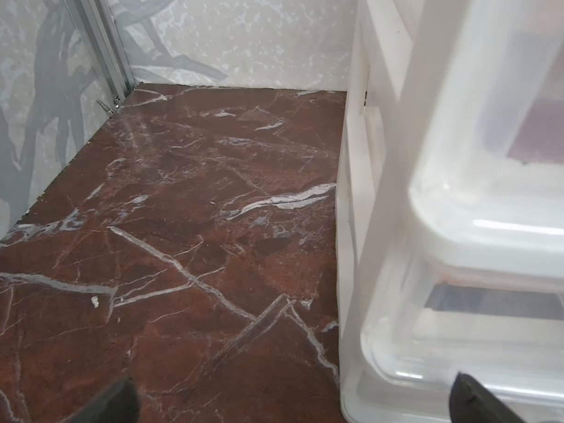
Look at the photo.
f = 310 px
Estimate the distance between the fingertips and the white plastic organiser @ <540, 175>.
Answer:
8.3 cm.
